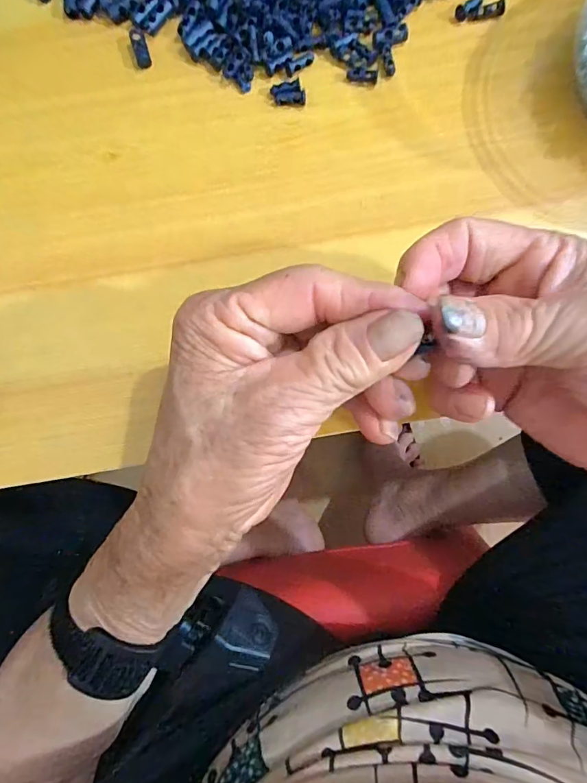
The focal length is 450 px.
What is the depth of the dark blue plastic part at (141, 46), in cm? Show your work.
Opposite edges: (134, 28), (145, 70)
True size ~ 2.4 cm
Size in the image = sqrt((145 - 134)**2 + (70 - 28)**2) = 43 px
Distance = focal length * true size / size in the image = 450 * 2.4 / 43 = 25.1 cm
